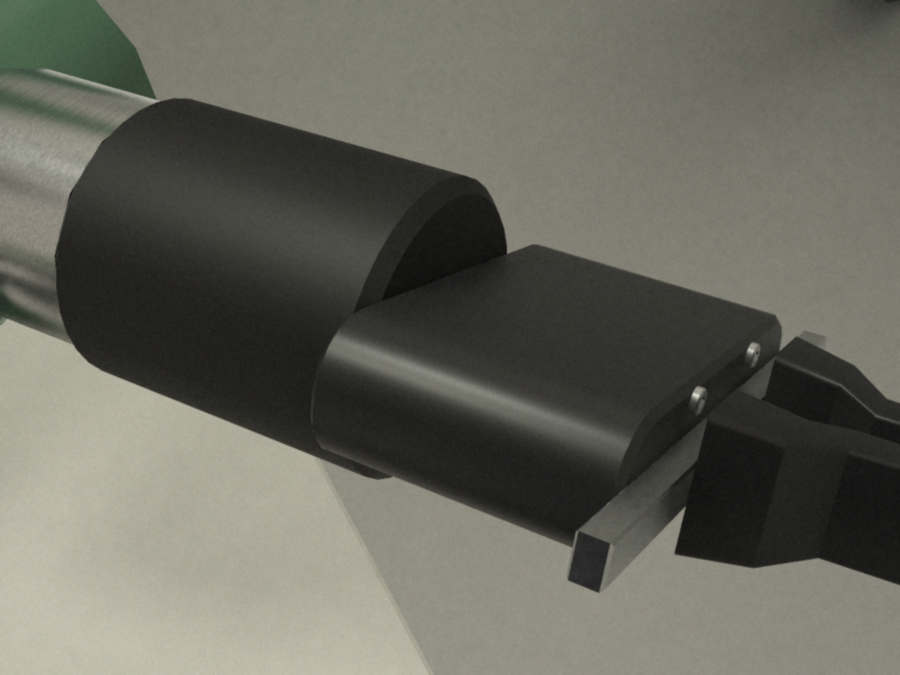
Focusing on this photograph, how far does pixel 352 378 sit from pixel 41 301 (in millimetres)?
94

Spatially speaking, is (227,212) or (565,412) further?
(227,212)

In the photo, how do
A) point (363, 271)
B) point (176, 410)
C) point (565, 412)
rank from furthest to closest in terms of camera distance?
point (176, 410), point (363, 271), point (565, 412)

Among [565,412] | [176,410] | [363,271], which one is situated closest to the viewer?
[565,412]

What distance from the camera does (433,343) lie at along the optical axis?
0.223m

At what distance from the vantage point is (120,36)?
33.2 centimetres

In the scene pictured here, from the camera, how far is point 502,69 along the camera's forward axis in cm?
190.9

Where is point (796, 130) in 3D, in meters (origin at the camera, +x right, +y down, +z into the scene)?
(0.478, -0.285, 1.797)

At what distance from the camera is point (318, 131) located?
179.7 cm

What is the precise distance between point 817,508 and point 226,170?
0.130 metres

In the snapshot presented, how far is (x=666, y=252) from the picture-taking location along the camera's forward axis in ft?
5.280

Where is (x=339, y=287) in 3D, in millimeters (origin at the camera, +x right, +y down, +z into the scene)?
(-20, -9, 242)

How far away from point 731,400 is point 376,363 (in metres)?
0.060

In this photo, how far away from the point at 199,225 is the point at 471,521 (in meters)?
1.075

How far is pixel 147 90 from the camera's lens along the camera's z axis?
0.340 metres

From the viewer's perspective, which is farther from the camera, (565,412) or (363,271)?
(363,271)

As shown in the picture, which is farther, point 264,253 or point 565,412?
point 264,253

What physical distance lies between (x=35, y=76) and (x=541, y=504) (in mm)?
167

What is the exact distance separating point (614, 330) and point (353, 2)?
189.1 centimetres

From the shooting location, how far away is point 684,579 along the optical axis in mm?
1257

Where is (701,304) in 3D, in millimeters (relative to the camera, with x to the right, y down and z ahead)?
(52, -7, 270)

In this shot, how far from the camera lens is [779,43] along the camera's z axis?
1.960m

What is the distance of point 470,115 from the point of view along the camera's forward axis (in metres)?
1.824
